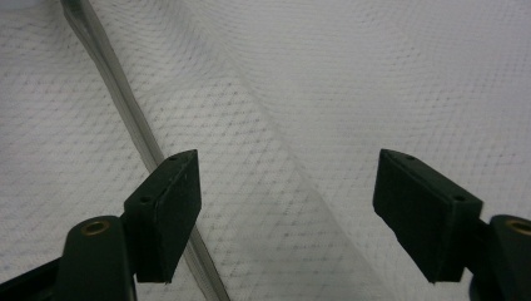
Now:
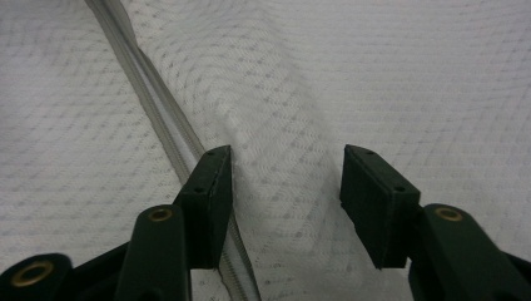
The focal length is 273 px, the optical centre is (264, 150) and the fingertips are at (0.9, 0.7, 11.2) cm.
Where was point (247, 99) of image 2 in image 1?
[222, 138]
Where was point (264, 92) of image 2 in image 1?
[241, 129]
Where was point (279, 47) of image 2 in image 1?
[253, 93]
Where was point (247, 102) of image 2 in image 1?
[222, 141]
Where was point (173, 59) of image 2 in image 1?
[165, 103]
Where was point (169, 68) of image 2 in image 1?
[162, 110]
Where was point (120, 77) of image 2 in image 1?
[116, 117]
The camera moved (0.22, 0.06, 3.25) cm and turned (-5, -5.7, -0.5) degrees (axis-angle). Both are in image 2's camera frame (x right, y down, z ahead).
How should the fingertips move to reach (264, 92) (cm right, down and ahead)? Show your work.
Match in image 1: (241, 129)
Lens distortion: small
Corrected for the turn = (241, 129) rotated by (5, 5.7, 0.5) degrees = (268, 105)
Disparity in y = 105 - 92 = 13 px
Pixels from centre = 105 - 150 = -45 px
Depth = (focal length × move down - pixels from centre × move ahead) / disparity = (273 × 0.06 - (-45) × 3.25) / 13 = (16.38 - (-146.25)) / 13 = 162.63 / 13 = 12.5 cm
Right of the camera = (x - centre x) × depth / focal length = (264 - 264) × 12.5 / 273 = 0.0 cm
Down from the camera = (y - centre y) × depth / focal length = (92 - 150) × 12.5 / 273 = -2.7 cm
From the fingertips = (right, down, depth) - fingertips = (0.0, -2.7, 12.5) - (0.9, 0.7, 11.2) = (-0.9, -3.4, 1.3) cm
Between the fingers? no
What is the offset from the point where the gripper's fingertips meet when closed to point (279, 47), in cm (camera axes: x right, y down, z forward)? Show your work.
Match in image 1: (253, 93)
Lens distortion: small
Corrected for the turn = (253, 93) rotated by (5, 5.7, 0.5) degrees = (281, 68)
Disparity in y = 68 - 47 = 21 px
Pixels from centre = 68 - 150 = -82 px
Depth = (focal length × move down - pixels from centre × move ahead) / disparity = (273 × 0.06 - (-82) × 3.25) / 21 = (16.38 - (-266.5)) / 21 = 282.88 / 21 = 13.5 cm
Right of the camera = (x - centre x) × depth / focal length = (279 - 264) × 13.5 / 273 = 0.7 cm
Down from the camera = (y - centre y) × depth / focal length = (47 - 150) × 13.5 / 273 = -5.1 cm
From the fingertips = (right, down, depth) - fingertips = (0.7, -5.1, 13.5) - (0.9, 0.7, 11.2) = (-0.2, -5.8, 2.3) cm
Between the fingers? no
